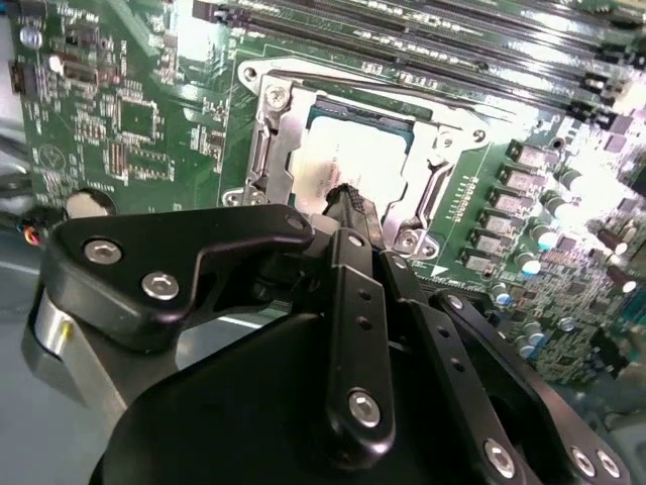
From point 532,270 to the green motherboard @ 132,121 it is 19 centimetres.
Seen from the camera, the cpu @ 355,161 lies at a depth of 16 centimetres.
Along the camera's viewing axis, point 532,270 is 18 centimetres out.
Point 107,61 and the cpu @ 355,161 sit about 11 centimetres from each other.
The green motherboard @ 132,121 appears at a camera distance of 17 centimetres.
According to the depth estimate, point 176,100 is 17 centimetres from the camera.
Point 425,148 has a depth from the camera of 16 centimetres.
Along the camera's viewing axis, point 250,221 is 11 centimetres out.
